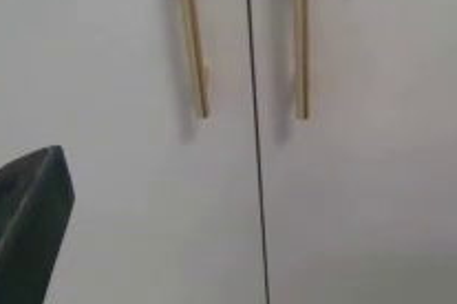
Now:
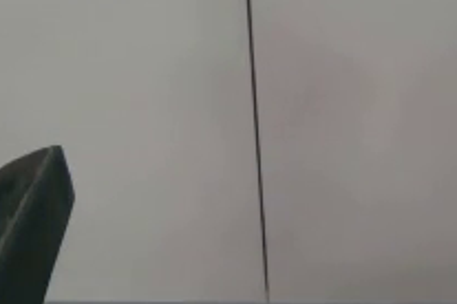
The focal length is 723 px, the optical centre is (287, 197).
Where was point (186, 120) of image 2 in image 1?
[206, 258]
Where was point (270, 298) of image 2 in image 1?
out of view
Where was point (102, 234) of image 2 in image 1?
out of view
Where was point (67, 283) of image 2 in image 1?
out of view
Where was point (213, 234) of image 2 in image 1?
out of view
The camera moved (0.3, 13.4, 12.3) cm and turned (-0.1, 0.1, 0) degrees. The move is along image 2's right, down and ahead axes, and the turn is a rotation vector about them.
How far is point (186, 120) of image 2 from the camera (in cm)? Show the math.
Match in image 1: (206, 258)
Lens distortion: small
With the camera's turn undone = (206, 258) rotated by (0.1, -0.1, 0) degrees = (205, 257)
Disparity in y = 257 − 120 = 137 px
Pixels from centre = 257 − 197 = 60 px
Depth = (focal length × move down − pixels from centre × move ahead) ÷ disparity = (723 × 13.4 − 60 × 12.3) ÷ 137 = (9688.2 − 738) ÷ 137 = 8950.2 ÷ 137 = 65.3 cm
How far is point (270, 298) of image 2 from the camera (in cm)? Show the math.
Match in image 1: out of view, so can't triangulate
Depth ≈ 82.7 cm
